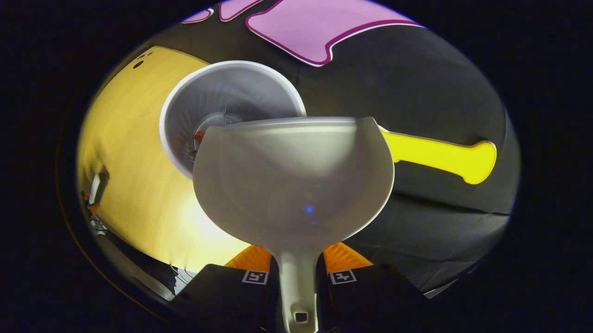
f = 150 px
<question>camera to the spot at x=329, y=168 distance pls
[inches]</question>
<answer>It's roughly 6.4 inches from the lens.</answer>
<question>Report the depth value at the spot at x=198, y=232. [inches]</question>
<answer>I'd say 13.8 inches.</answer>
<question>What's the depth of the spot at x=217, y=249 in this frame, in inches?</question>
<answer>The depth is 15.1 inches.</answer>
